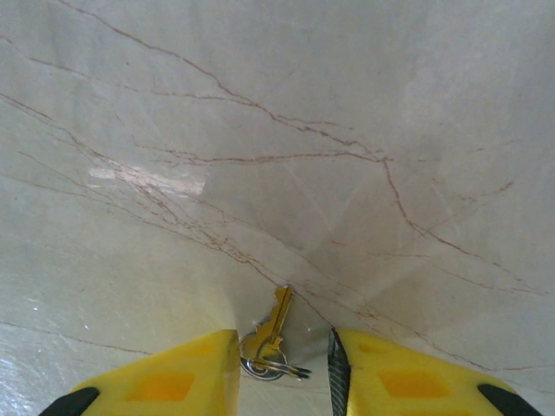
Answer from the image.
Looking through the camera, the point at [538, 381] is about 89 millimeters away.
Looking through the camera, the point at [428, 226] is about 74 millimeters away.
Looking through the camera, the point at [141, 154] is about 75 millimeters away.
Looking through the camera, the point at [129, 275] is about 91 millimeters away.
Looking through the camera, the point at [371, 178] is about 71 millimeters away.
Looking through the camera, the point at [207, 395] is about 62 millimeters away.
